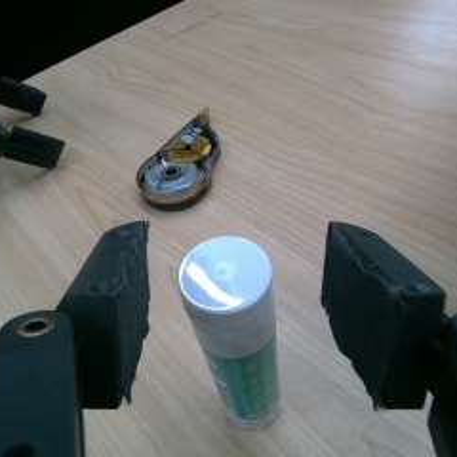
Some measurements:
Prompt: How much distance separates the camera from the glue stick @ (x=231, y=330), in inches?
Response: 4.6 in.

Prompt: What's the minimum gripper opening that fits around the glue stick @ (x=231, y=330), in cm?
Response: 2.4 cm.

